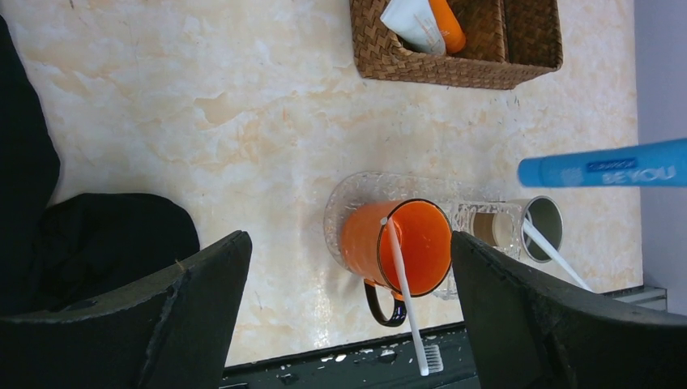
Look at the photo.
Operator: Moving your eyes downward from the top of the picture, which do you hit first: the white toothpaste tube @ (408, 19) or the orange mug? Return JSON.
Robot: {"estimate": "the white toothpaste tube"}
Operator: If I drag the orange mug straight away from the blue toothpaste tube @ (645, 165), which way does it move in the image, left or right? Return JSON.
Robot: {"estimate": "left"}
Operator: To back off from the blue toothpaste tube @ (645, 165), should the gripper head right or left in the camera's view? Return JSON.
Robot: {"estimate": "left"}
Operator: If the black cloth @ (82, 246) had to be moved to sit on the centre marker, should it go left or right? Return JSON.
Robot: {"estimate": "right"}
